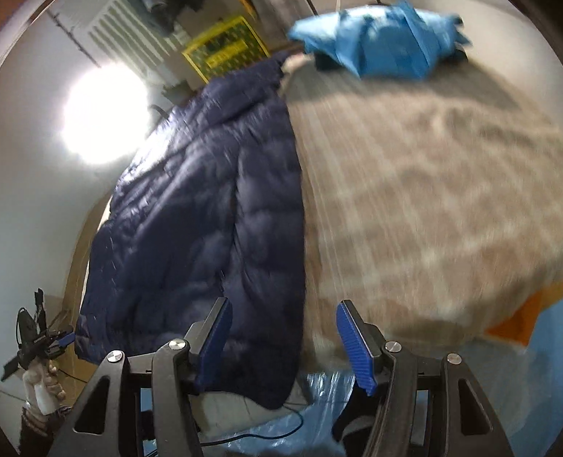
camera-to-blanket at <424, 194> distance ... 16.2 centimeters
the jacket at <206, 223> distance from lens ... 23.1 centimeters
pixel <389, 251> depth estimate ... 15.4 centimeters
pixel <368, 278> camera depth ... 15.2 centimeters
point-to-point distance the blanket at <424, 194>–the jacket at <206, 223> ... 21.5 centimeters
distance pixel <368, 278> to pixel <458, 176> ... 13.1 centimeters
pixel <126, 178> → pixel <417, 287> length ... 66.7 centimeters
